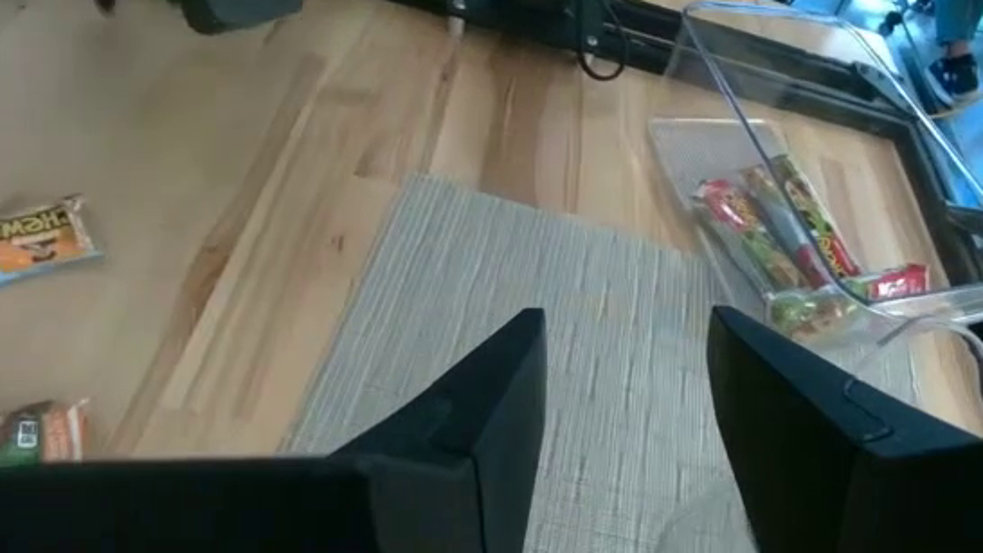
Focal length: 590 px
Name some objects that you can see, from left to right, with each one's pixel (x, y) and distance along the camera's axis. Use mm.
- gray woven placemat: [631, 438], 310 mm
- green snack packet: [730, 211], 402 mm
- green snack packet: [798, 314], 349 mm

